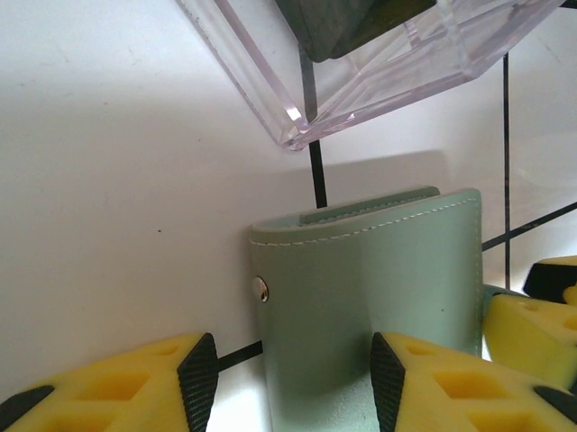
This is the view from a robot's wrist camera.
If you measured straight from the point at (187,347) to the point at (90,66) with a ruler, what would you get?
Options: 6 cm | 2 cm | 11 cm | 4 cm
6 cm
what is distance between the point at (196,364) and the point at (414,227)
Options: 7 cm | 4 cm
7 cm
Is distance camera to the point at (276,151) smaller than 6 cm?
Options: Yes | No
No
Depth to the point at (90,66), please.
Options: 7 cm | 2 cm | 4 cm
7 cm
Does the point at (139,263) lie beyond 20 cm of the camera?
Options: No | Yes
No
